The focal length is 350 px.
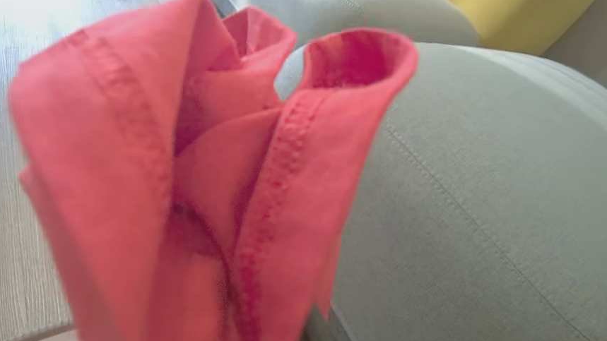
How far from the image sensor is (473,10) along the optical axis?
107.3 cm

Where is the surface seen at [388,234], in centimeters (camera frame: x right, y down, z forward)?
(9.2, 7.2, 40.8)

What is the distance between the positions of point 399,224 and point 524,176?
0.148 metres

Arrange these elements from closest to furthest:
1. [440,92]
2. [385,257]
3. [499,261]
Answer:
[499,261], [385,257], [440,92]

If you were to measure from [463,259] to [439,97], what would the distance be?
0.695 ft

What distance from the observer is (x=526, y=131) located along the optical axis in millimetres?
491

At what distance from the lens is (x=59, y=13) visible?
2.739ft

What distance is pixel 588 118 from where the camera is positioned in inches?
26.17

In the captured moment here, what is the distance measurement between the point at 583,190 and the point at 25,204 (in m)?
0.761

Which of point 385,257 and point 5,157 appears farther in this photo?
point 5,157

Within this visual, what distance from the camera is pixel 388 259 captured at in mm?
410

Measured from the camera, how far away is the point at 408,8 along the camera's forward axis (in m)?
0.848

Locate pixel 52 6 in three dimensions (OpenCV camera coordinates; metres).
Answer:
(-0.692, -0.460, 0.848)

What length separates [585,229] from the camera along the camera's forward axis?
39.4 centimetres

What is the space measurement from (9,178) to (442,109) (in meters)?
0.657

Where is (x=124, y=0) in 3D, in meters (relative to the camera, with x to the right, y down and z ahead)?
(-0.567, -0.544, 1.012)

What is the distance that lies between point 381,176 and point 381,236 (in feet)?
0.224

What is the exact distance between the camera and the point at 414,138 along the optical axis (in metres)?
0.421

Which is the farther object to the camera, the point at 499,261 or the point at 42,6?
the point at 42,6

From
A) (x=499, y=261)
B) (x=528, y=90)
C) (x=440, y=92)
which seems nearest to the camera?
(x=499, y=261)

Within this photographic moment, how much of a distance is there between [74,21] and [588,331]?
1.135 m

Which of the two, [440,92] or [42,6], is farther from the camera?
[42,6]

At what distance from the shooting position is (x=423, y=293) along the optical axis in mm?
385
